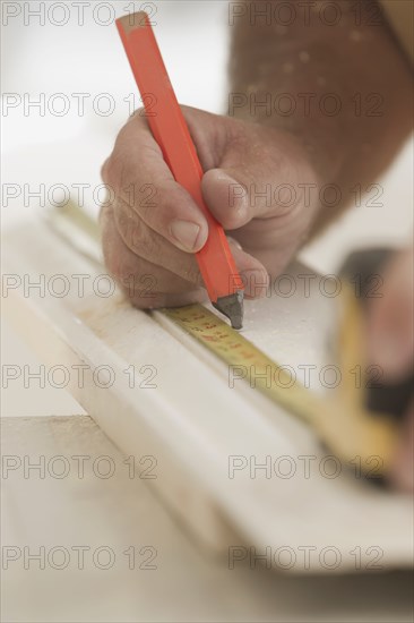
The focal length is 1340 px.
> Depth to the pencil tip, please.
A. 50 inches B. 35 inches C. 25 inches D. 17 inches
C. 25 inches
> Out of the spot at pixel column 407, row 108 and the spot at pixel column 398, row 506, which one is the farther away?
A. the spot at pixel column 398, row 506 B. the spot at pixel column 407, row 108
B. the spot at pixel column 407, row 108
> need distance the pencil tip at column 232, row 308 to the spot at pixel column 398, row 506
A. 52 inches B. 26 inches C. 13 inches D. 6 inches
D. 6 inches
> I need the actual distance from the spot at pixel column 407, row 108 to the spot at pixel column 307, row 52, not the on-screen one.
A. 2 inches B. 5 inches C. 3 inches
C. 3 inches
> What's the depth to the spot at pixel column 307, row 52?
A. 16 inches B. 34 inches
B. 34 inches
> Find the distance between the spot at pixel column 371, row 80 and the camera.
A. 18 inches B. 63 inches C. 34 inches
C. 34 inches
